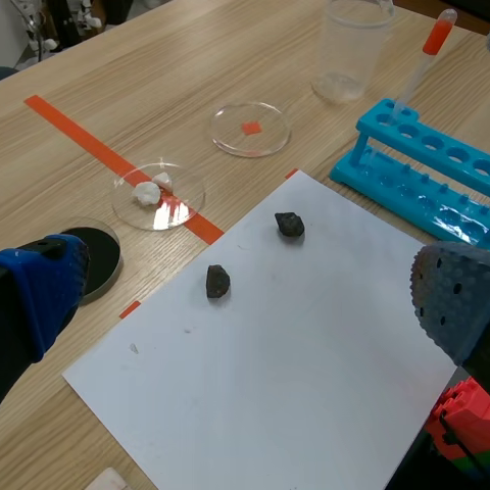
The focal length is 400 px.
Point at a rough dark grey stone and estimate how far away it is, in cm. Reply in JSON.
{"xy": [217, 280], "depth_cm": 32.8}
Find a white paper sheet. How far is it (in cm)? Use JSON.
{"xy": [301, 382], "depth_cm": 29.5}
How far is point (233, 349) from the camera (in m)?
0.310
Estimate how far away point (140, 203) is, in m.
0.395
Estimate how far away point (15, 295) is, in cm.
8.8
